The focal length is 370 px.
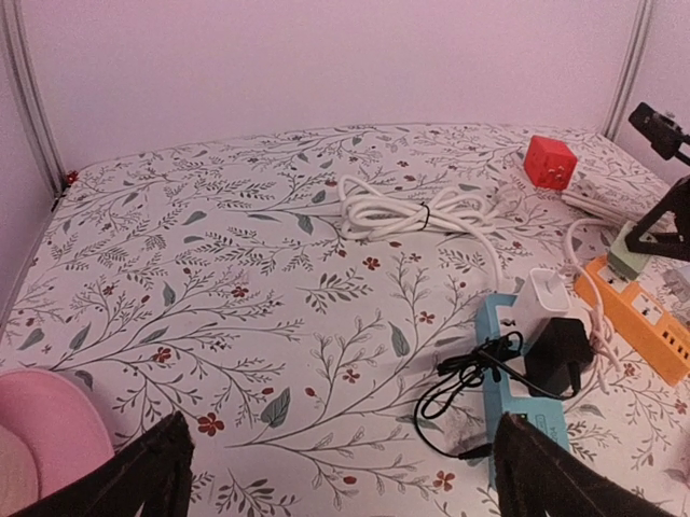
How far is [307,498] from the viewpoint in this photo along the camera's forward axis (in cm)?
19.6

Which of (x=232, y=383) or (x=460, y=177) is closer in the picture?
(x=232, y=383)

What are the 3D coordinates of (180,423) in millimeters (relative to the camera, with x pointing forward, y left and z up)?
(89, 45, -48)

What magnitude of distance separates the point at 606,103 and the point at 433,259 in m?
0.738

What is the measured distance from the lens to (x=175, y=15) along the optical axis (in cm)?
40.1

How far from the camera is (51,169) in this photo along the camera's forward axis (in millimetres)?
463

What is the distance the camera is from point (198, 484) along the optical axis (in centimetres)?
19.6

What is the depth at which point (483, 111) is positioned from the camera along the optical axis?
639 mm

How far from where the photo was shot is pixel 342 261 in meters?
0.357

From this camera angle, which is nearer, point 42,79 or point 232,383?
point 232,383

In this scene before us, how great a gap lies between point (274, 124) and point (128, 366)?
43.6 cm

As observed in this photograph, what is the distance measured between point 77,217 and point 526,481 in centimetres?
52.5

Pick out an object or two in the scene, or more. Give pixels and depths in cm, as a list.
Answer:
- black adapter (562, 355): 19.0 cm
- white adapter (547, 293): 23.4 cm

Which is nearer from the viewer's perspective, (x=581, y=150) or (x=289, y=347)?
(x=289, y=347)

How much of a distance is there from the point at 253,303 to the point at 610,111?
924 millimetres

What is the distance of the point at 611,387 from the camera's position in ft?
0.819

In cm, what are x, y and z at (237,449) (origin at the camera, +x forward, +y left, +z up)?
(21.8, 7.0, -13.2)

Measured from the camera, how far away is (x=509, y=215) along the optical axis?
428 millimetres
